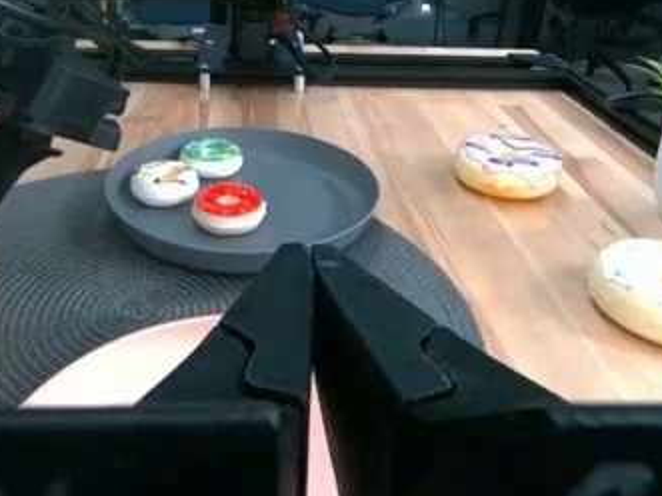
Prompt: Suppose the photo fades out column by column, beginning on the right. Is the pink plate at (115, 375) gone before the middle of the picture?
Response: no

Prompt: Which border of the frame, left or right, lies nearest the pink plate at (115, 375)?
Response: left

